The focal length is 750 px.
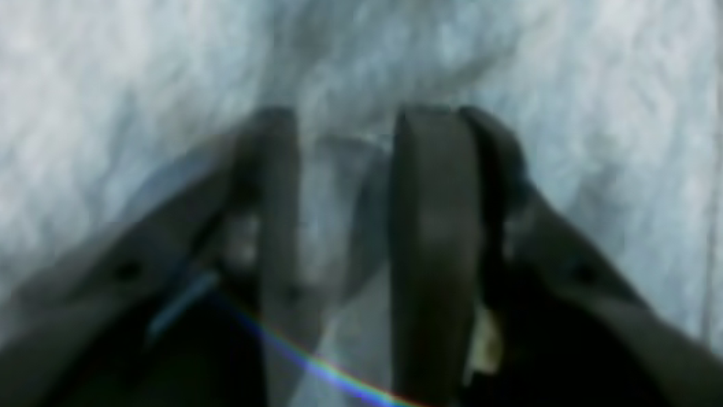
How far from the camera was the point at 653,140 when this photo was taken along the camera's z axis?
0.166 m

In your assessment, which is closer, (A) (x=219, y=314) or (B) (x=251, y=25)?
(A) (x=219, y=314)

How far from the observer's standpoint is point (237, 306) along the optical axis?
0.305 feet

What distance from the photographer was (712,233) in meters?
0.173

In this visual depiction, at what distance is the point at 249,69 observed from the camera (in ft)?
0.434

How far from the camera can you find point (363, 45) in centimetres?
14.1

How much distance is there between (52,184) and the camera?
0.395ft

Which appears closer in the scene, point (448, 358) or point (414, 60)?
point (448, 358)

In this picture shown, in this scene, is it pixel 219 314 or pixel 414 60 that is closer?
pixel 219 314

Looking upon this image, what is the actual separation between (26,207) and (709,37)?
147 millimetres

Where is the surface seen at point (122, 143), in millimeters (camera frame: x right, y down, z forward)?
(-40, -10, 125)

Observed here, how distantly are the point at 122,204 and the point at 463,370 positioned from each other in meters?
0.065

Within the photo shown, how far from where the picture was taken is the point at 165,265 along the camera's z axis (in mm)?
87

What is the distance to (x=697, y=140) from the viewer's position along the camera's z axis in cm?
16.9

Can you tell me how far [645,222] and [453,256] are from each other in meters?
0.091

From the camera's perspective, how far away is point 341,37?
0.139m

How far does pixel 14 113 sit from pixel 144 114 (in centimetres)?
2.0

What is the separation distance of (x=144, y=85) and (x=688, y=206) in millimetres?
122

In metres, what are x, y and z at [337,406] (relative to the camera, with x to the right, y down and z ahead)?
(-0.004, 0.036, 0.133)

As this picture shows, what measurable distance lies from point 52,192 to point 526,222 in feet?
0.247

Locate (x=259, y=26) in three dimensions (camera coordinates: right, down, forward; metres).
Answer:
(-0.018, -0.031, 0.131)
